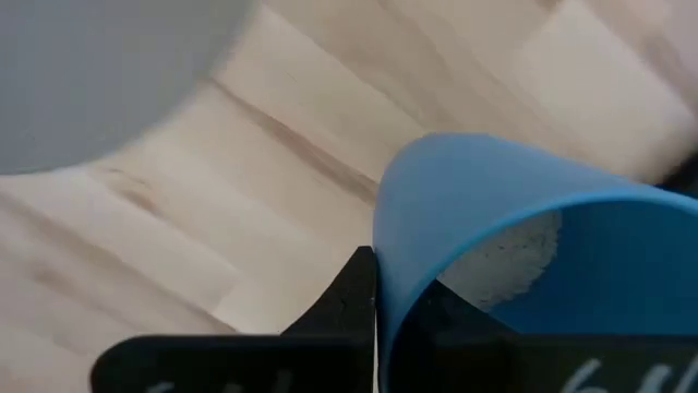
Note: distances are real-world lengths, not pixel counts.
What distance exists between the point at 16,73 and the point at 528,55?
0.275m

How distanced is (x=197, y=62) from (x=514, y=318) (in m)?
0.195

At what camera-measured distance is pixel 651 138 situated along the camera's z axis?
202 millimetres

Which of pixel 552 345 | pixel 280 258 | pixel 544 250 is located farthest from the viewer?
pixel 280 258

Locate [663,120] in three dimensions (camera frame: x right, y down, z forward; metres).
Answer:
(0.179, -0.045, 0.199)

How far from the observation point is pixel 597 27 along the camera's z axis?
0.601 ft

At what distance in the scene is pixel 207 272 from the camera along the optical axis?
0.232m

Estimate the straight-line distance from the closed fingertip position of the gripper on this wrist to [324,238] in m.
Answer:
0.118

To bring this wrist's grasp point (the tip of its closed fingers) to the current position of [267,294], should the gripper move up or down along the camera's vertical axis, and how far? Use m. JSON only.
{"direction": "down", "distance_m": 0.045}

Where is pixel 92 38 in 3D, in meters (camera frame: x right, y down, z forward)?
(-0.134, -0.084, 0.183)

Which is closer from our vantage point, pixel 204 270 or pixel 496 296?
pixel 496 296

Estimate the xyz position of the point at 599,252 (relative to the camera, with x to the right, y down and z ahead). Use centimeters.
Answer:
(9.1, 1.9, 12.6)

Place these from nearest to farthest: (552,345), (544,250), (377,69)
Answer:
(552,345) < (544,250) < (377,69)

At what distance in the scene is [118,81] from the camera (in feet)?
0.625

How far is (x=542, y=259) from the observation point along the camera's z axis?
148mm

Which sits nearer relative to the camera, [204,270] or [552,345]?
[552,345]

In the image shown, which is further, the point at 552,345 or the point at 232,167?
the point at 232,167

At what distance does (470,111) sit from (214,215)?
0.164 m

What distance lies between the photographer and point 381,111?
0.198 m

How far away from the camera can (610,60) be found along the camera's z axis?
188mm

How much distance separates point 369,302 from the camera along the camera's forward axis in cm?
6.9

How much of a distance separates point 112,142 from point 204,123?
0.055 metres

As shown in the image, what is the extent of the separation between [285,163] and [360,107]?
0.177 feet

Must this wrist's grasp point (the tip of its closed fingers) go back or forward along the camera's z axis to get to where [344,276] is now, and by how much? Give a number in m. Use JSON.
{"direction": "back", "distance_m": 0.027}

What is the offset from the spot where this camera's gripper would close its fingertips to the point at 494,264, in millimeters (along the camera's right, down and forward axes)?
(54, 10, 46)

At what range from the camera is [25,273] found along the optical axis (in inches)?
9.17

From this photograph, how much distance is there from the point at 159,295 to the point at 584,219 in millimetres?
248
